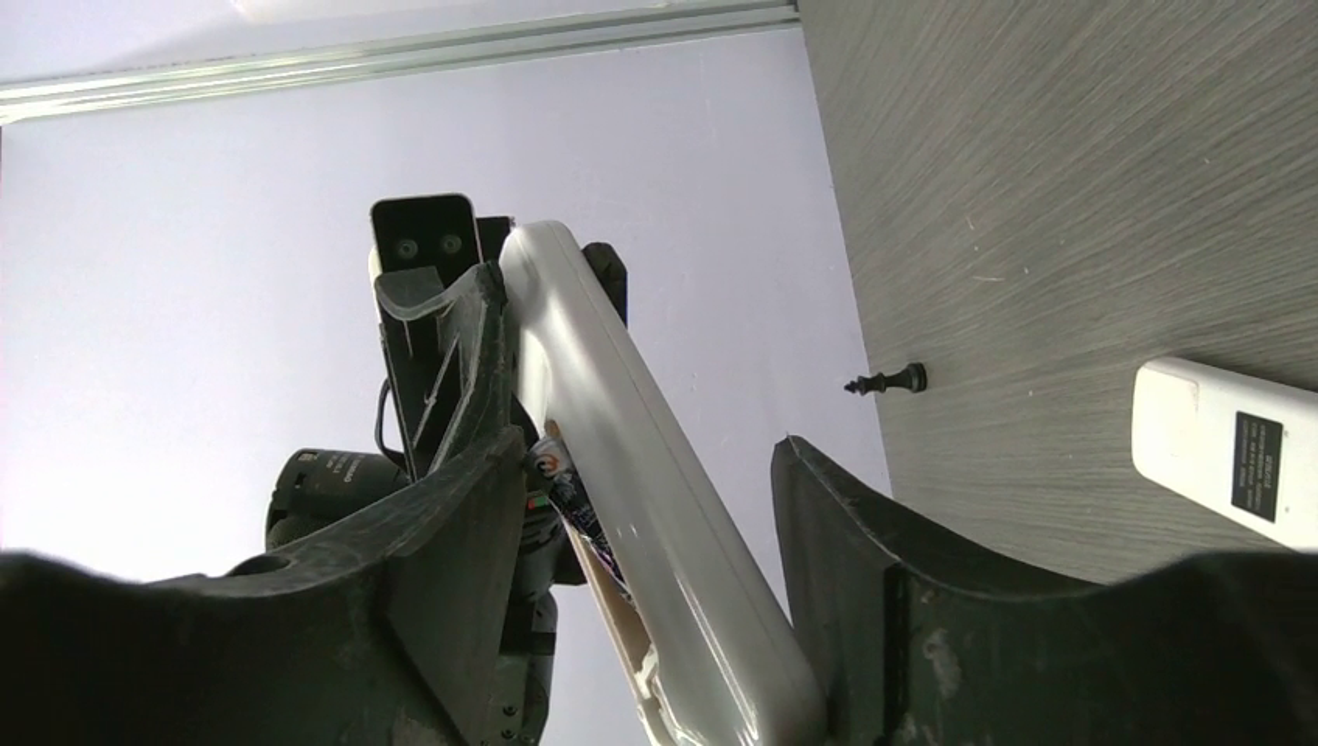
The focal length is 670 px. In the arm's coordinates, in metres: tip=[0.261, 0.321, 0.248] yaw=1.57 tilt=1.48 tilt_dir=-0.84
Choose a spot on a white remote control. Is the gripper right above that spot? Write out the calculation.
White remote control: pixel (1223, 426)
Spot straight below the gripper: (649, 451)
Gap right in the image ≈ 0.031 m
Gap up in the image ≈ -0.099 m (measured in the arm's xy plane; from this camera angle, the point appears above the landing spot)
Image right, in the arm's axes = (cos(yaw), sin(yaw)) = (cos(1.57), sin(1.57)) = (0.001, 1.000)
Image up, in the arm's axes = (-sin(yaw), cos(yaw)) = (-1.000, 0.001)
Move = gap right · image right + gap up · image up = 0.031 · (0.001, 1.000) + (-0.099) · (-1.000, 0.001) = (0.099, 0.031) m
Goal = tip + move = (0.261, 0.321) + (0.099, 0.031) = (0.360, 0.352) m
Length of the move = √(0.099² + 0.031²) = 0.104 m
Lined up (within 0.02 m)? 0.104 ≥ 0.02, so no
